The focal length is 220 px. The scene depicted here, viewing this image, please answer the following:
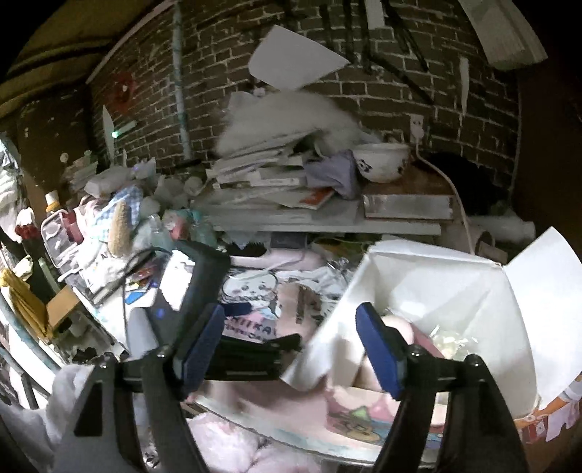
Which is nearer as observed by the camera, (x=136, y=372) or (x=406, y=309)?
(x=136, y=372)

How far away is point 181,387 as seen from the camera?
0.062 metres

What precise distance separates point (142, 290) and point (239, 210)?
0.272 m

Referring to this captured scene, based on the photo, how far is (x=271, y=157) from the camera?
1.365 feet

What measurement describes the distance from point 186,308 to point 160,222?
0.379m

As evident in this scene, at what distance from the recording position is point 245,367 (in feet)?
0.535

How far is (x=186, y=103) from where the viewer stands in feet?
2.297

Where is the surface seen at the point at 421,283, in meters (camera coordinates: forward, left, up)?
(0.197, -0.134, -0.038)

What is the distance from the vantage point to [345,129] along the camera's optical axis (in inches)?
17.52

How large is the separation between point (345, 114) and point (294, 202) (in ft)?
0.865

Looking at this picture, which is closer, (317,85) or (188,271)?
(188,271)

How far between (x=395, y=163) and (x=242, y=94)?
0.512 metres

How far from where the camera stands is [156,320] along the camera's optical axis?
0.163 metres

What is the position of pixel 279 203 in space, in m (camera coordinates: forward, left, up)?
(0.420, 0.021, 0.083)

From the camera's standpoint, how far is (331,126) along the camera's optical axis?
449mm

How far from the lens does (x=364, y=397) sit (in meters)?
0.104

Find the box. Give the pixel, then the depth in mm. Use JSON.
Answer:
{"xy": [455, 291], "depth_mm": 181}

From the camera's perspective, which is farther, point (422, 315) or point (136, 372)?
point (422, 315)
